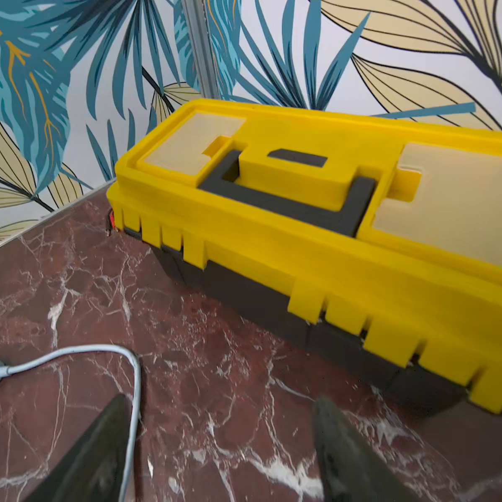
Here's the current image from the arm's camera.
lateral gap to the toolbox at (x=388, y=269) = Right by 95 mm
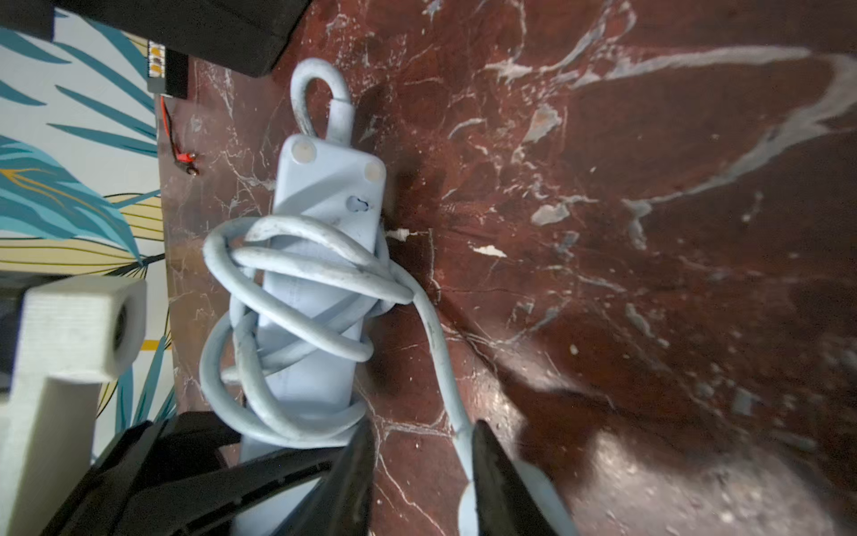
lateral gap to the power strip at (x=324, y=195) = Left by 40 mm
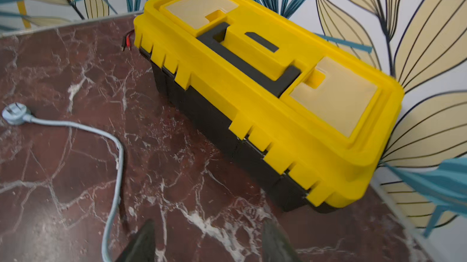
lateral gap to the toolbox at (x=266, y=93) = Right by 61 mm
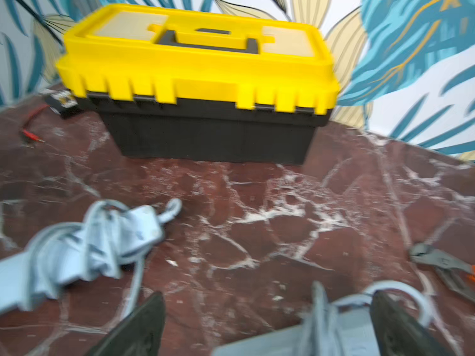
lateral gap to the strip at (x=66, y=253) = Left by 216 mm
